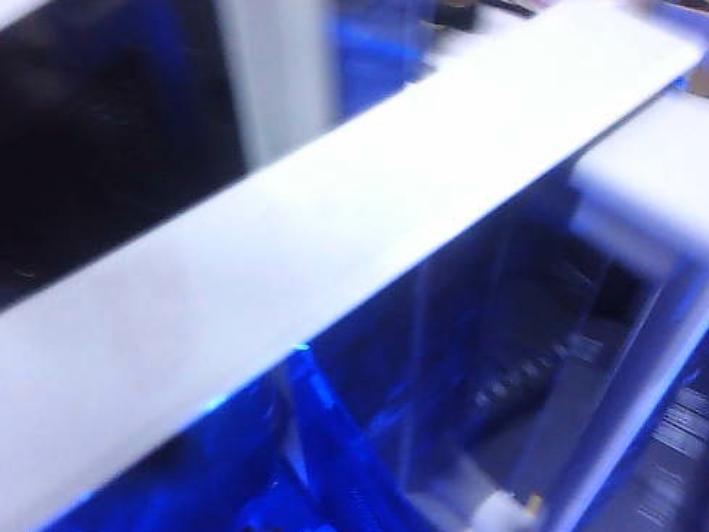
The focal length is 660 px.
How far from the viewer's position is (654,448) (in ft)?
2.042

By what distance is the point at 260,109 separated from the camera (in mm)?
234

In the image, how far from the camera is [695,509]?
23.09 inches

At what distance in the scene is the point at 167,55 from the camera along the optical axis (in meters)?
0.188

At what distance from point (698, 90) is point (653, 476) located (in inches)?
13.26

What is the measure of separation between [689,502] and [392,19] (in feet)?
1.785

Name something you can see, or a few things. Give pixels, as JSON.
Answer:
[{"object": "door", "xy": [39, 145]}]

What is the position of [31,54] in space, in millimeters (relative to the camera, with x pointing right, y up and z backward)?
(-76, 50, -154)

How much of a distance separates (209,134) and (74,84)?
62 mm

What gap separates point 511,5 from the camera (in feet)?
1.922

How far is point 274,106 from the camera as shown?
231 mm

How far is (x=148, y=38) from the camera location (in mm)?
178

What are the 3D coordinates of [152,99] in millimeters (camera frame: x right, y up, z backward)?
(-60, 49, -194)

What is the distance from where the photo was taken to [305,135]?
0.774 feet

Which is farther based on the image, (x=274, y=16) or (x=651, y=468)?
(x=651, y=468)

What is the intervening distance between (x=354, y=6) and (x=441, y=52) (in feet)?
1.122
